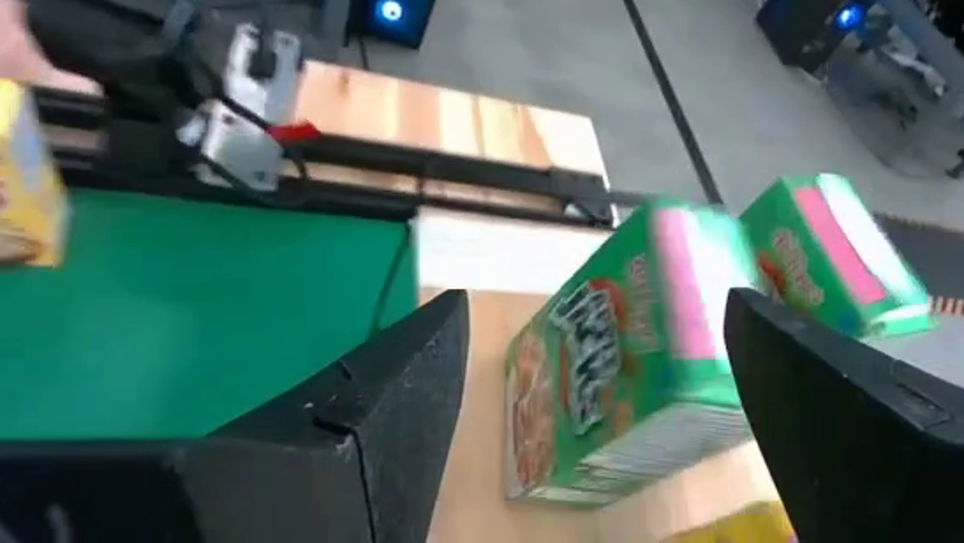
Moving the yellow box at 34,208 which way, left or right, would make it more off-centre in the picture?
left

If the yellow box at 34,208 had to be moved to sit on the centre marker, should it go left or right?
right

